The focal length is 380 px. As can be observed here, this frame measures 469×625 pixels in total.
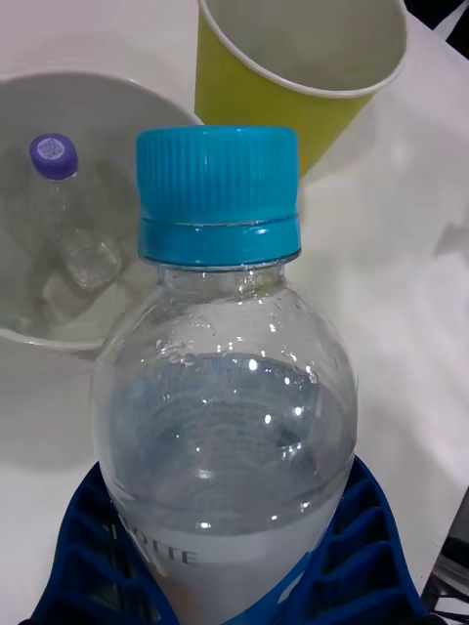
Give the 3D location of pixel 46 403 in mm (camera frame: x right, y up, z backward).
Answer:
(-204, -97, -417)

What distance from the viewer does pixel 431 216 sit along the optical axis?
1.976ft

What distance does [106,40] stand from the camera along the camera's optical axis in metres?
0.562

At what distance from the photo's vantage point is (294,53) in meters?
0.468

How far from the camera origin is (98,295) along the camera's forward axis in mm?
451

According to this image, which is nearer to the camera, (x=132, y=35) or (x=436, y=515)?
(x=436, y=515)

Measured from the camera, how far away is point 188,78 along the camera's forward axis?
1.888 ft

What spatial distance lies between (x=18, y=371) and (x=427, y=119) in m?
0.737

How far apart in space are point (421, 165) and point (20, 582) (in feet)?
2.520

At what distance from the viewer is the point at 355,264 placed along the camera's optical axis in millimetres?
548

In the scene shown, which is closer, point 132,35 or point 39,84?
point 39,84

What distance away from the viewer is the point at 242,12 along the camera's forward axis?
0.421m

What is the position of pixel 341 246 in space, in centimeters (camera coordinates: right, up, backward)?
(15.6, 9.8, -55.1)

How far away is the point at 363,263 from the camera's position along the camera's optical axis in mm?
552

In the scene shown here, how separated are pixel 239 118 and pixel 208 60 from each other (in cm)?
5.7

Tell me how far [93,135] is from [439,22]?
4.316ft

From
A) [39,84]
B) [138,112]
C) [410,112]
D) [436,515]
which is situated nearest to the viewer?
[39,84]
